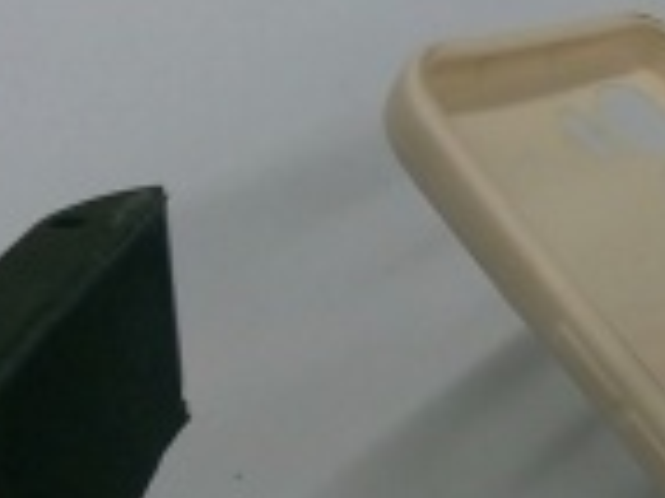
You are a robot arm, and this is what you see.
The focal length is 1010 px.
Prompt: From the camera, how far is pixel column 383, row 337? Give it in mm. Leave out the unit.
Response: 240

Prompt: Tell me: pixel column 165, row 127 or pixel column 360, row 486, which is nearer the camera?
Response: pixel column 360, row 486

Prompt: What is the distance between the camera and pixel column 332, row 81? Give it in mm. Leave out the unit.
Response: 283

Prompt: What is the depth value of pixel column 369, row 11? Give it in mm. Leave out the unit.
Response: 299

Prompt: I want to know how far pixel column 234, row 383 is from the camera. Give it in mm. Leave out the unit.
Response: 234

